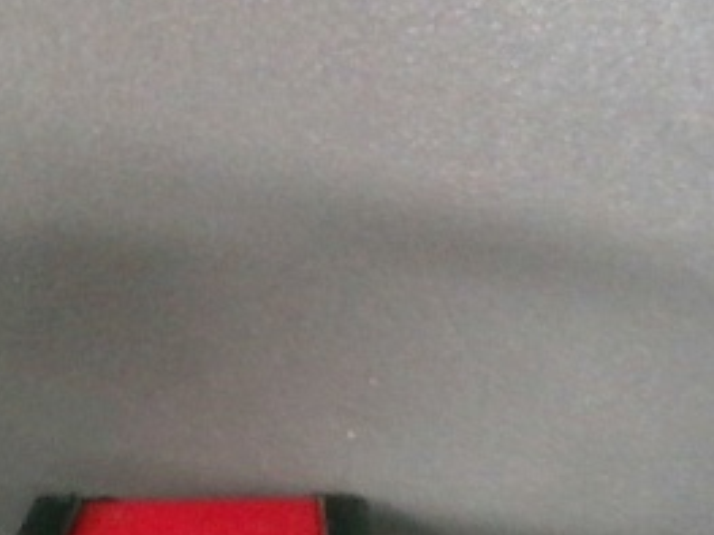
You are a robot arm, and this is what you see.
Tell me the distance between point 403,449 and point 671,164.
A: 3.7 centimeters
B: 5.7 centimeters
C: 13.5 centimeters
D: 8.8 centimeters
Answer: B
Compute the norm of the vector from point 709,416 to point 109,378.
A: 18.7 centimeters
B: 8.8 centimeters
C: 2.0 centimeters
D: 4.2 centimeters
Answer: B
need distance point 177,286 to point 547,88
A: 6.1 centimeters
B: 13.1 centimeters
Answer: A
Tell me the distance between the camera and point 109,378.
A: 72.8 centimeters
B: 33.7 centimeters
C: 15.6 centimeters
Answer: C
i need the depth for point 547,88
A: 7.5 centimeters
B: 3.7 centimeters
C: 15.4 centimeters
D: 1.8 centimeters
Answer: C
How far is point 177,286 from where the picture was taken?
A: 29.1 centimeters
B: 15.5 centimeters
C: 54.8 centimeters
Answer: B
the depth at point 671,164?
A: 15.6 centimeters
B: 29.9 centimeters
C: 57.1 centimeters
Answer: A
